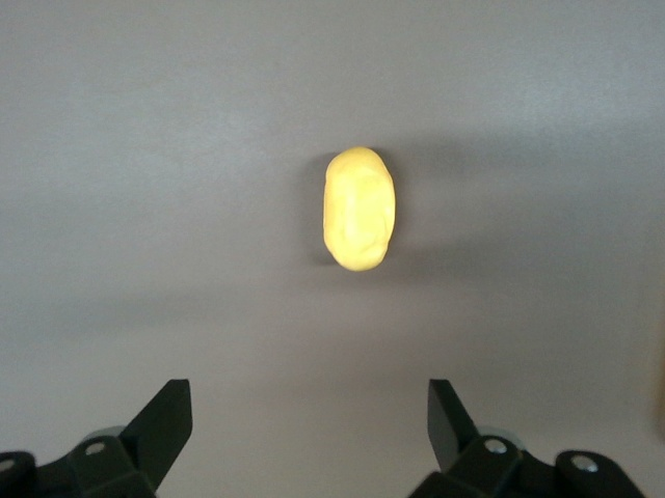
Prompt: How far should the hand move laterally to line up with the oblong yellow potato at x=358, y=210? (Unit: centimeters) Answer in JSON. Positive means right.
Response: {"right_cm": 2.5}

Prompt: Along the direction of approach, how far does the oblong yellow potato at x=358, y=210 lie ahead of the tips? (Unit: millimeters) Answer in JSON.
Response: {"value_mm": 104}

